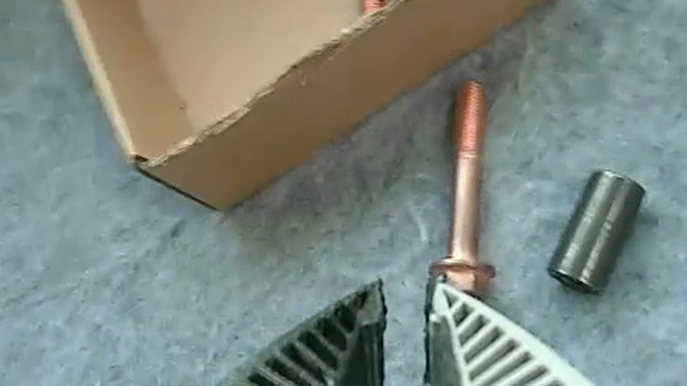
1. Ignore everything else; how wide is the loose black sleeve near (596, 229) in inches? Number only.
0.6
2. distance the box near (304, 23) and the bare copper bolt near (468, 176)
[inches] Number only.
3.8
3. What is the depth value of the box near (304, 23) in inches? Number only.
10.5
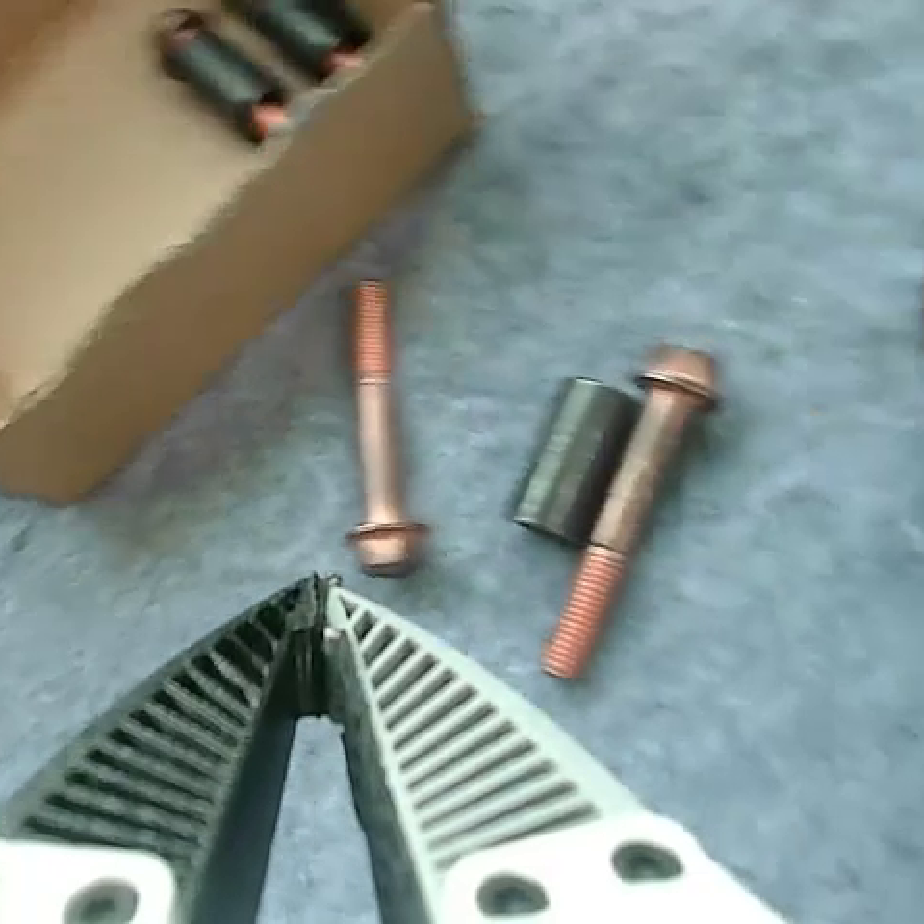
4. Ignore everything else; how wide is the black sleeve near (574, 459) in inches? Number only.
0.7
5. distance the loose copper bolt near (376, 420) and the black sleeve near (574, 459)
[inches] Number only.
1.9
6. What is the depth value of the loose copper bolt near (376, 420) in inches? Number only.
8.0
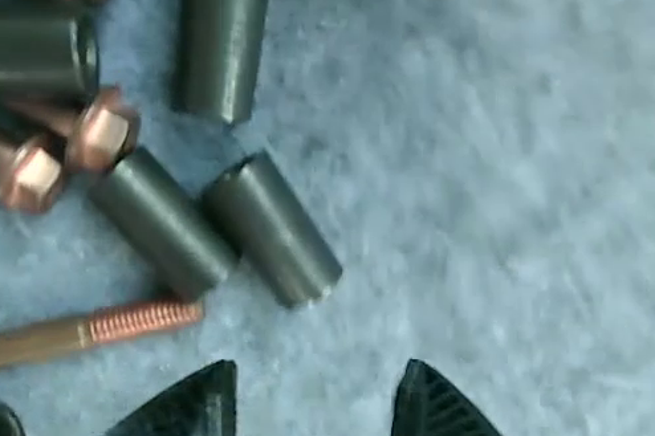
7. Ignore everything else; how wide is the sleeve near (273, 227) in inches? Number only.
0.7
8. What is the depth value of the sleeve near (273, 227) in inches? Number only.
5.1
